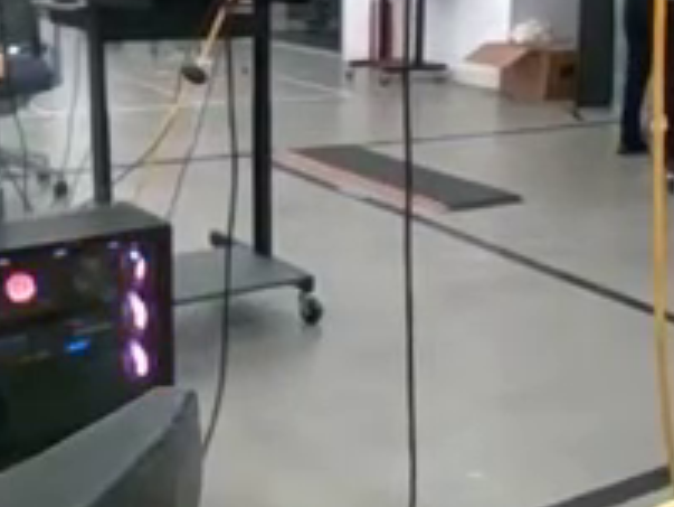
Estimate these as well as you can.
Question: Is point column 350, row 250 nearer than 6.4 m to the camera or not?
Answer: yep

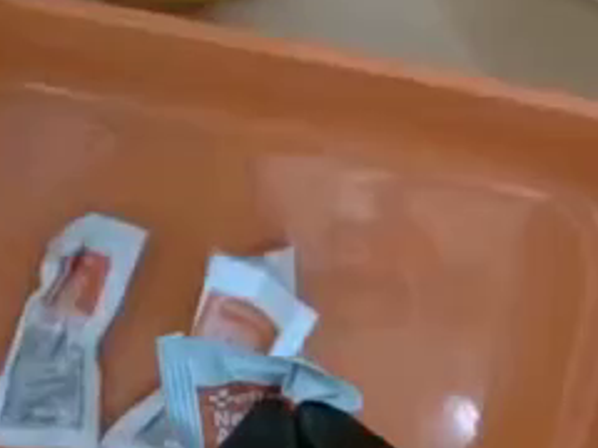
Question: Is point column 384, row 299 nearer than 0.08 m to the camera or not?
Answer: nope

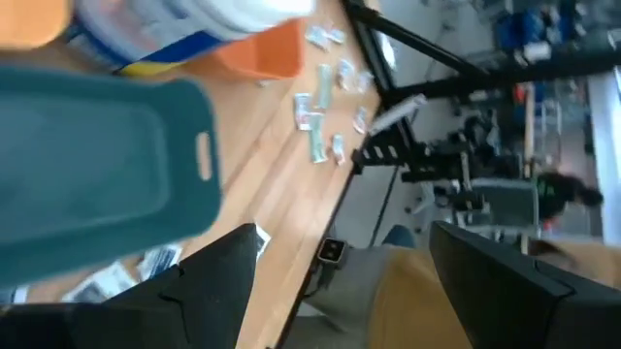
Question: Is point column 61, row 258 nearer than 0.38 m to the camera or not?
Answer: yep

